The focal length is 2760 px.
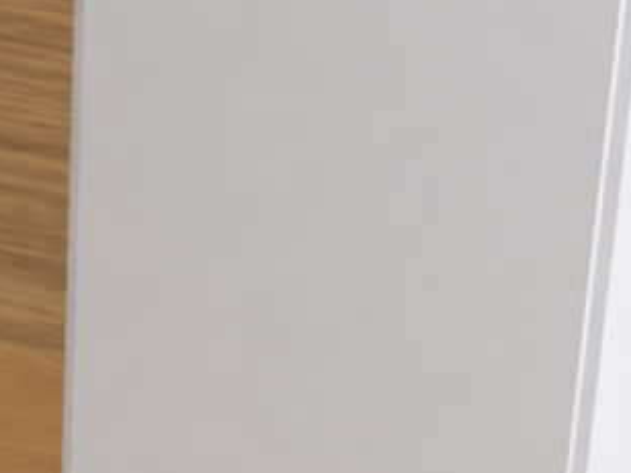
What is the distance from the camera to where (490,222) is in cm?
110.3

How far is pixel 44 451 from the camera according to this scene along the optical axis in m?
1.748

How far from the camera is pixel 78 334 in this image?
1227 millimetres

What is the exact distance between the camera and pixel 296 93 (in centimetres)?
112.8

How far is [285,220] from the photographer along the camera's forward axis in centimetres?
115.1
